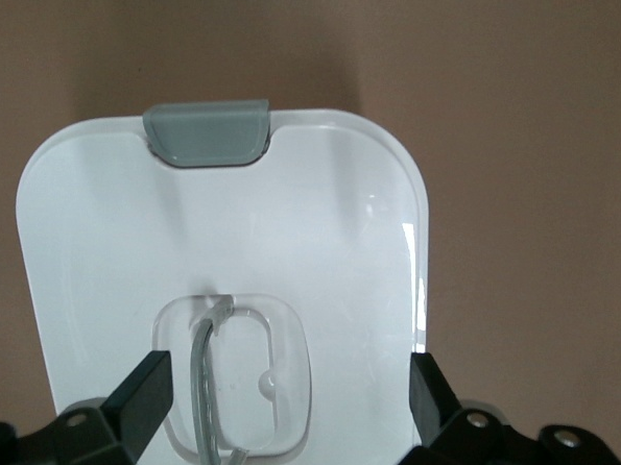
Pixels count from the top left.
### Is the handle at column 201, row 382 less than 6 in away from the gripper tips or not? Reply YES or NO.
YES

